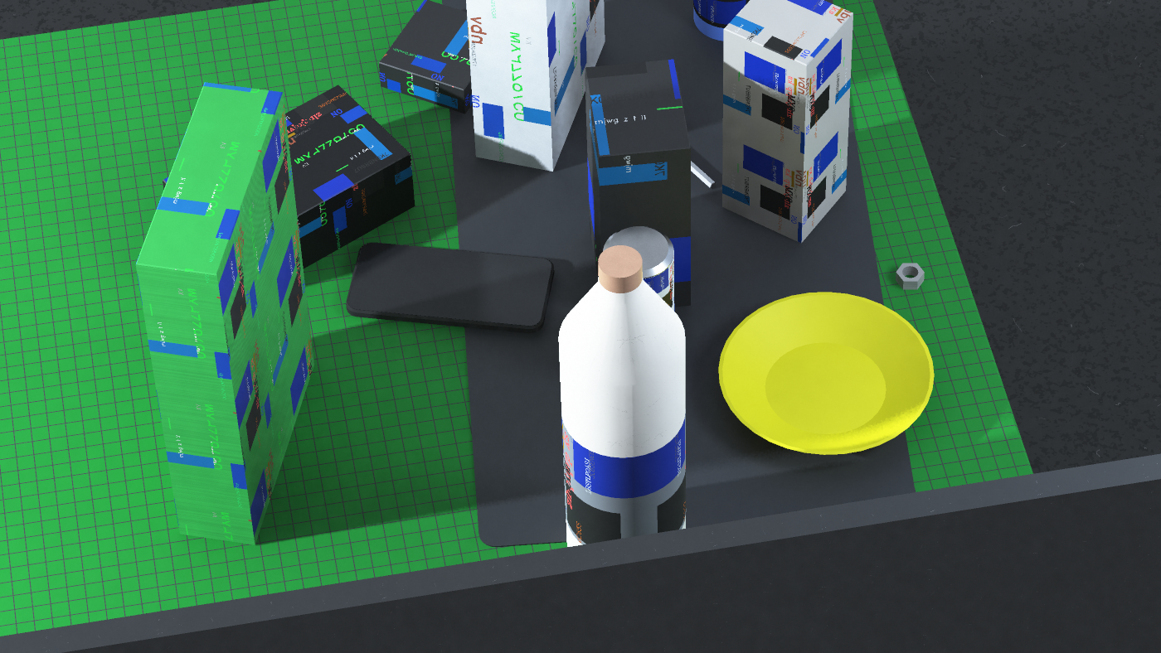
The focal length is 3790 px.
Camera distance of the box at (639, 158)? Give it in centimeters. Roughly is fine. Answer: 283
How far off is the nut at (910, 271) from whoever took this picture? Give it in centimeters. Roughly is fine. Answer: 298
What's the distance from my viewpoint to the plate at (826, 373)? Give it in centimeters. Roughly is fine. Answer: 291
